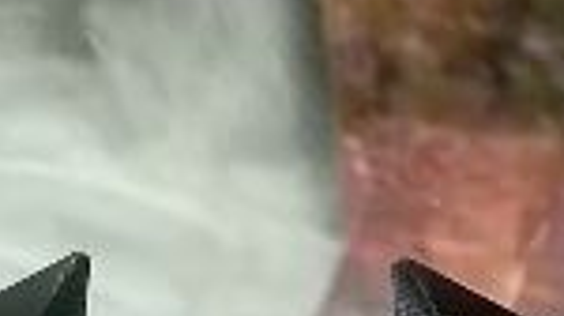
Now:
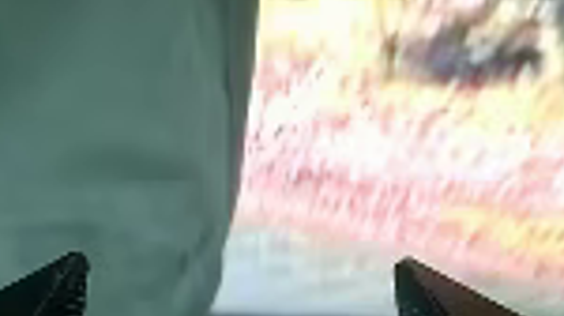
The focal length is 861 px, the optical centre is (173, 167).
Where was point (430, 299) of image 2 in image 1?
on the gripper
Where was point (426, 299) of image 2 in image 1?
on the gripper
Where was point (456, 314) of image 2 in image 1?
on the gripper
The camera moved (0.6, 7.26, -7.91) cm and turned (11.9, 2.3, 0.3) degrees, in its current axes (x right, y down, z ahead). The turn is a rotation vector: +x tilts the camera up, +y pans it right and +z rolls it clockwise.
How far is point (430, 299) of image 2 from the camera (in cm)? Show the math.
Same point in image 1: it moves with the camera, so can't triangulate
Depth by eye: about 14.5 cm
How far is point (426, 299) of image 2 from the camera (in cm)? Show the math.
Same point in image 1: it moves with the camera, so can't triangulate
Depth by eye: about 14.6 cm
